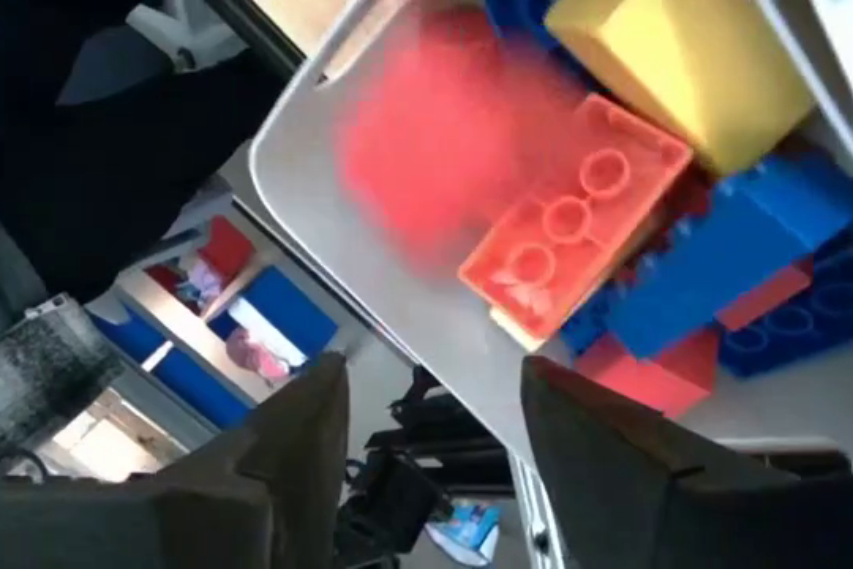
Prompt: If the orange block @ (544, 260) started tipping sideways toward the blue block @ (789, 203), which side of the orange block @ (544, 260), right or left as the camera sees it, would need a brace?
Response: right

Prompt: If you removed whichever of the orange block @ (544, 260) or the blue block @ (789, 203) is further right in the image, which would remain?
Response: the orange block

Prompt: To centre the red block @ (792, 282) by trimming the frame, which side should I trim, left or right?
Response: left

